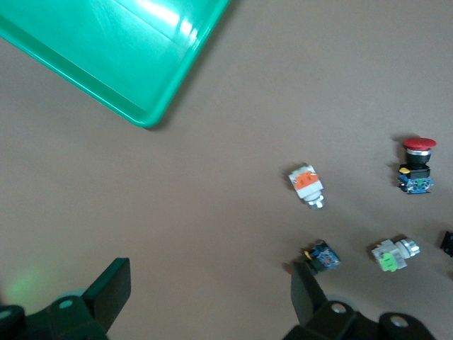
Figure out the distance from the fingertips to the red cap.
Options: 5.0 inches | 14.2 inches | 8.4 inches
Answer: 14.2 inches
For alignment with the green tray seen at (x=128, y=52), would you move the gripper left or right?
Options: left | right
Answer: left
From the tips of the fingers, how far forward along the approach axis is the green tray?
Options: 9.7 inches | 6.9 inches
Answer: 9.7 inches
